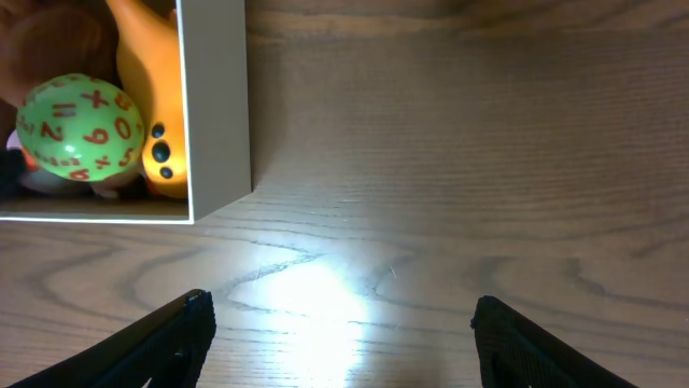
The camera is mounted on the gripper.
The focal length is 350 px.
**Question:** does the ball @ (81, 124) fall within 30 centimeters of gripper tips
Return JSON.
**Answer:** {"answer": true}

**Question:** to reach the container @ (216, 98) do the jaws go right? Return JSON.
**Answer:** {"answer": false}

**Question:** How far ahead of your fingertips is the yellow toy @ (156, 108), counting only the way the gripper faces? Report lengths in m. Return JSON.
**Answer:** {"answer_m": 0.169}

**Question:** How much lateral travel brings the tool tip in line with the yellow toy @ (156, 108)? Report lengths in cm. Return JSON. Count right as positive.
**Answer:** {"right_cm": -12.8}

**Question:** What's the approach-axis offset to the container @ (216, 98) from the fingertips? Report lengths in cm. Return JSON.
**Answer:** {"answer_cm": 16.7}

